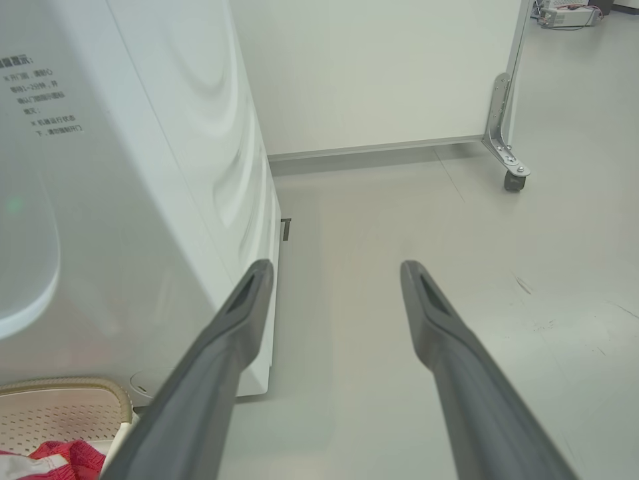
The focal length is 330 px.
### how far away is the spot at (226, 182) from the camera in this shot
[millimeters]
I'd say 386 mm.

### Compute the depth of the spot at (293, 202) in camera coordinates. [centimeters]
It's about 82.6 cm away.

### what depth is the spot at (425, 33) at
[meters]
Close to 0.669 m.

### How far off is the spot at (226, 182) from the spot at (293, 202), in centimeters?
They're about 44.3 cm apart.

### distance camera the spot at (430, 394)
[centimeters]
Looks like 45.2 cm.

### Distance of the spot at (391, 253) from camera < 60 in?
yes

